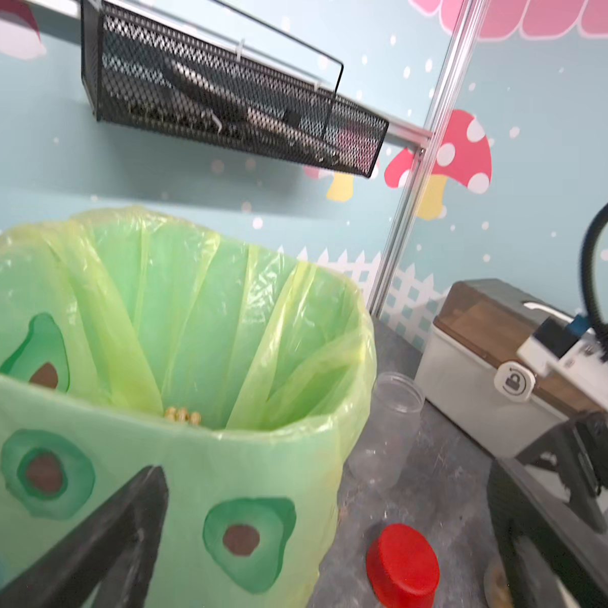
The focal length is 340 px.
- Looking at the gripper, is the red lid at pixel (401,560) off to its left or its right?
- right
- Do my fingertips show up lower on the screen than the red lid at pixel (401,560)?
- no
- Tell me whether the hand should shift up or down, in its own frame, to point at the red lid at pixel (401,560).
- down
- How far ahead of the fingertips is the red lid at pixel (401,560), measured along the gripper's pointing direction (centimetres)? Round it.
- 13 centimetres
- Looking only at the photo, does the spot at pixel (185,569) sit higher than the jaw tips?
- no
